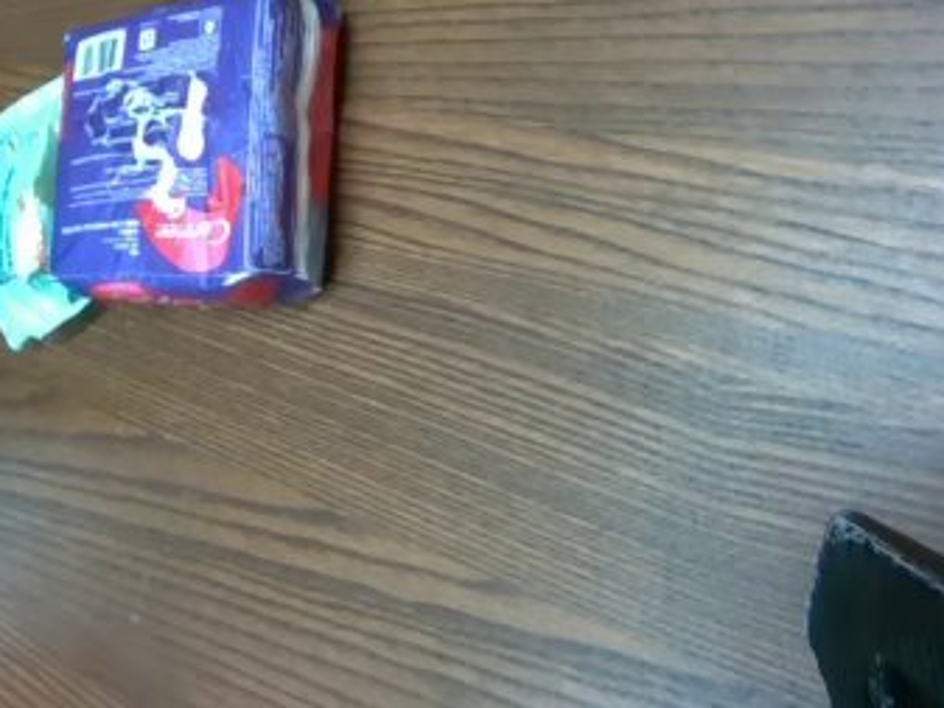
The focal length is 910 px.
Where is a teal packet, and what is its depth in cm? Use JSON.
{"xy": [29, 300], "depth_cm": 44.8}
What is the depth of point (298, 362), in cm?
38.3
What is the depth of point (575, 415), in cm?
31.6
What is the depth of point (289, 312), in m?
0.389
